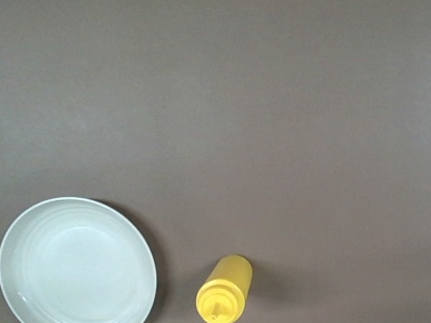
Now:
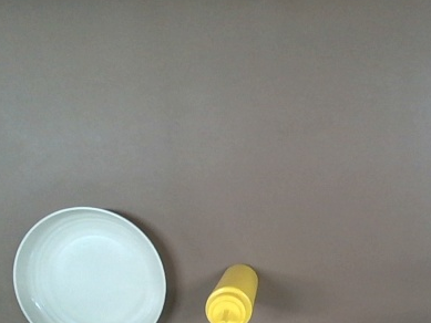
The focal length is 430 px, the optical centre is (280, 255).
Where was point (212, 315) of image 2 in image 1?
[202, 309]
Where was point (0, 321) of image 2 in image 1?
out of view
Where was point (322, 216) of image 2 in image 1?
[319, 203]
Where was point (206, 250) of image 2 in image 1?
[198, 240]
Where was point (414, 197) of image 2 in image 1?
[415, 183]
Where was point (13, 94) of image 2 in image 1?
out of view
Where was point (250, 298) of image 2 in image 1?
[243, 290]
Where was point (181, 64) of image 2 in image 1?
[168, 45]
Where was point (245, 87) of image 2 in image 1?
[236, 69]
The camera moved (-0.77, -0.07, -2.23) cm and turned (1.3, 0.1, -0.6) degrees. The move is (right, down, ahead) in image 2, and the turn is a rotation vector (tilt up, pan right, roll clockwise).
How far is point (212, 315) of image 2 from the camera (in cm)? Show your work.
In image 1: (202, 309)
Lens distortion: small
Without the rotation = (202, 309) rotated by (-1.3, -0.1, 0.6) degrees = (200, 318)
Disparity in x = 200 − 212 = -12 px
Pixels from centre = 200 − 280 = -80 px
Depth = (focal length × move right − pixels from centre × move ahead) / disparity = (430 × (-0.77) − (-80) × (-2.23)) / (-12) = (-331.1 − 178.4) / (-12) = -509.5 / (-12) = 42.5 cm
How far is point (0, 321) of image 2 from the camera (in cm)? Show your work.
In image 1: out of view, so can't triangulate
Estimated depth ≈ 59.0 cm
